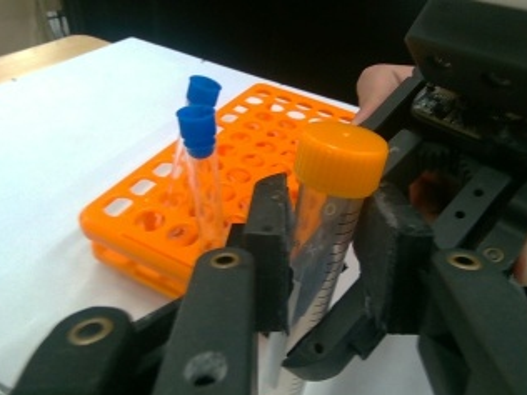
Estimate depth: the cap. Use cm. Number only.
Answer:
8.0
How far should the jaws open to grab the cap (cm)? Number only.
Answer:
2.0
